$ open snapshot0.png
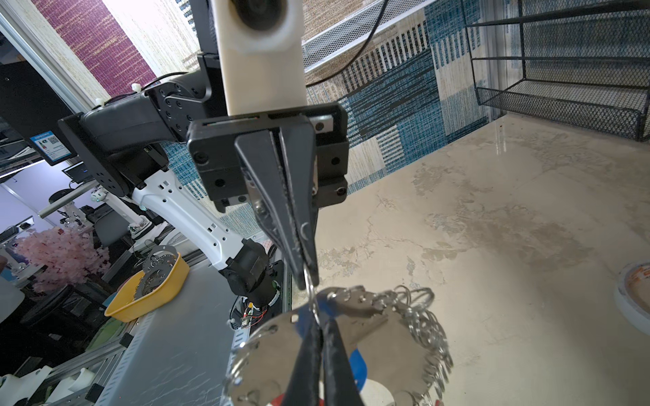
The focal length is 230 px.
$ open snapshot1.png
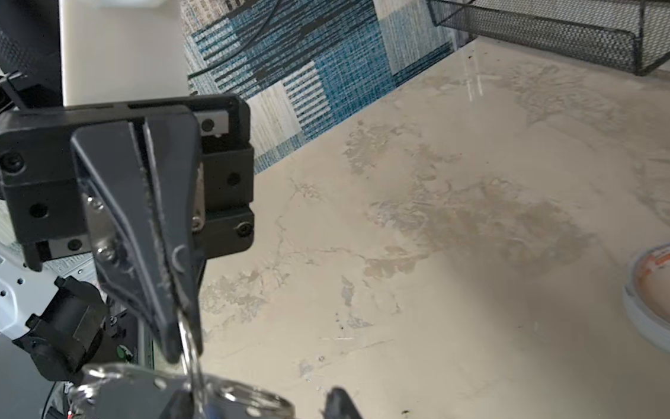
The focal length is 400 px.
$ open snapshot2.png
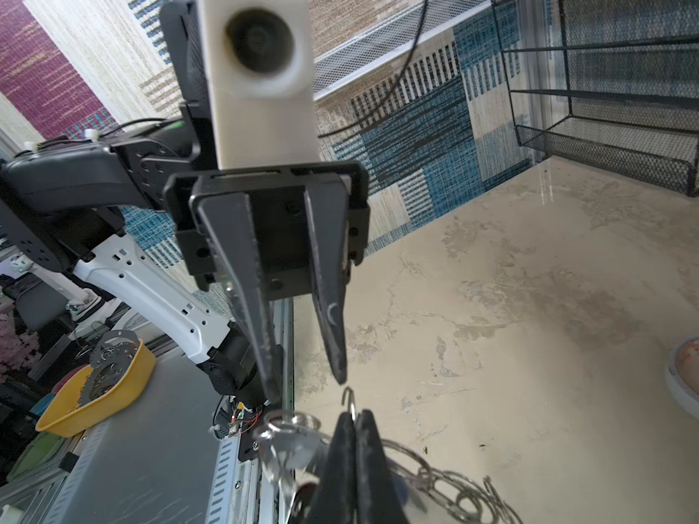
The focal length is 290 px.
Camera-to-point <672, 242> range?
406 millimeters

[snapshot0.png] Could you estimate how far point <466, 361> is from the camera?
291 millimeters

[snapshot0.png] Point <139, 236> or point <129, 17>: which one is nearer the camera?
point <129, 17>

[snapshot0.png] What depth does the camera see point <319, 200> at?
177 millimeters

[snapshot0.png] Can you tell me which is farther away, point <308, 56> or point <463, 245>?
point <308, 56>

